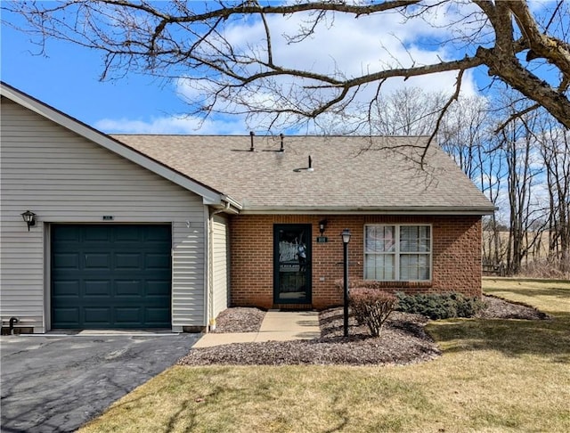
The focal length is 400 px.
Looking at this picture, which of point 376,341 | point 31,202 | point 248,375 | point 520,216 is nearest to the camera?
point 248,375

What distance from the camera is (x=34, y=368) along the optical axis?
20.0 ft

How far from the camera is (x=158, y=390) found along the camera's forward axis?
5.11 m

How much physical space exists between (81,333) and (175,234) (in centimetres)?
280

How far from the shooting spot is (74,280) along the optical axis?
8.49 m

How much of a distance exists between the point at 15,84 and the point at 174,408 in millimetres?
7459

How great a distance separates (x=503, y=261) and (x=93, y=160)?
28.4 meters

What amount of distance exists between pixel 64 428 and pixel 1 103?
7217mm

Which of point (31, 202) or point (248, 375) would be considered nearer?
point (248, 375)

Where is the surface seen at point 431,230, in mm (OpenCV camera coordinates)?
(4051, 382, 10969)

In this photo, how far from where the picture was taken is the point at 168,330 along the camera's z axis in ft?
27.4

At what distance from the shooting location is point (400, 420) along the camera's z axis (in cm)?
426

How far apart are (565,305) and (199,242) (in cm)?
1048

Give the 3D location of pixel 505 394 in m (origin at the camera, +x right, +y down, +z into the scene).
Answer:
(2.75, 2.22, 4.95)

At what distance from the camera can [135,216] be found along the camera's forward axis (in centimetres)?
840

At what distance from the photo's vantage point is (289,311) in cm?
1061

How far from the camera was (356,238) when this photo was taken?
1088 centimetres

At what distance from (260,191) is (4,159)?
5.97m

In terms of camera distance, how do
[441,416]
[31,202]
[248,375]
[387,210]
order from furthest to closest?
[387,210] → [31,202] → [248,375] → [441,416]

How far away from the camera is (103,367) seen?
610cm

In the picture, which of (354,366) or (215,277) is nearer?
(354,366)

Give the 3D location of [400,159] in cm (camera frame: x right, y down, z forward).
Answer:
(397, -198, 1366)

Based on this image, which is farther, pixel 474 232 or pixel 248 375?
pixel 474 232
